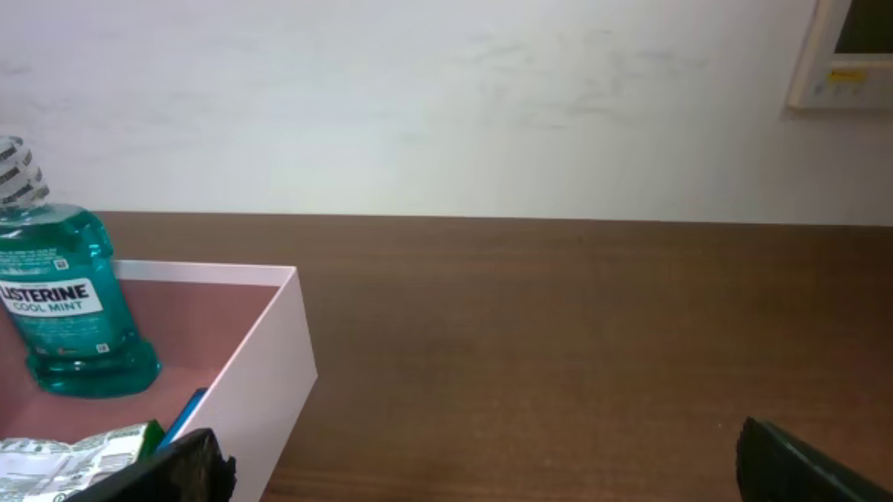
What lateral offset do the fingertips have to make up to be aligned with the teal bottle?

0.239 metres left.

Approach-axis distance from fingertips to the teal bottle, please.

0.187 metres.

